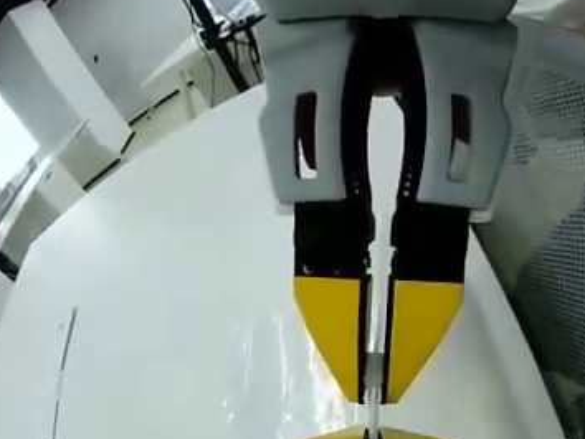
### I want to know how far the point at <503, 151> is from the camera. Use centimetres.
9.0 cm.

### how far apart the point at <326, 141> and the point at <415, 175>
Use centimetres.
2.9 cm.

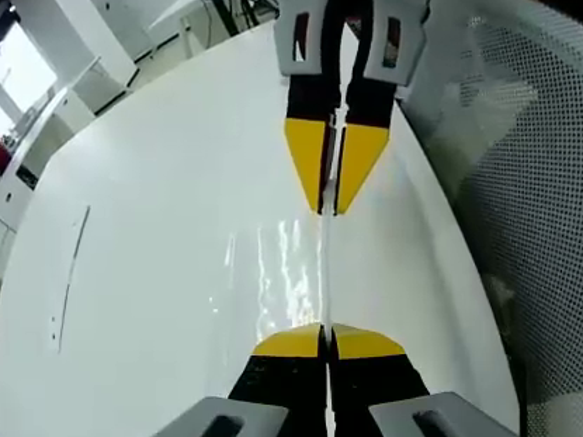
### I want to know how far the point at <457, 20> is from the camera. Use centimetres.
19.9 cm.

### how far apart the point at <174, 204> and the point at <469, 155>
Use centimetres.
36.3 cm.

